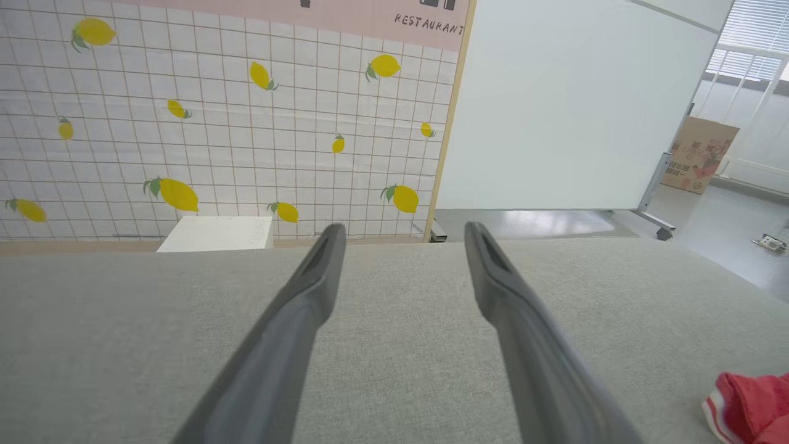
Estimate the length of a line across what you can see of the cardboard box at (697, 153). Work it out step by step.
Physical span ≈ 47.8 cm
Edge pixels: (681, 188), (713, 121)
Span in pixels = sqrt((713 - 681)^2 + (188 - 121)^2) = 74 px
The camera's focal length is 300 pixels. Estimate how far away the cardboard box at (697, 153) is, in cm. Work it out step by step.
Distance = focal length * physical span / span in pixels = 300 * 47.8 / 74 = 193.8 cm
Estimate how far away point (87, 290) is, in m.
0.25
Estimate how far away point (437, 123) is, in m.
0.82
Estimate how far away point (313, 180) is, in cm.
81.4
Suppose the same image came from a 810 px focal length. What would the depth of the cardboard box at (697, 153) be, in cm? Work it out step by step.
Distance = focal length * physical span / span in pixels = 810 * 47.8 / 74 = 523.2 cm
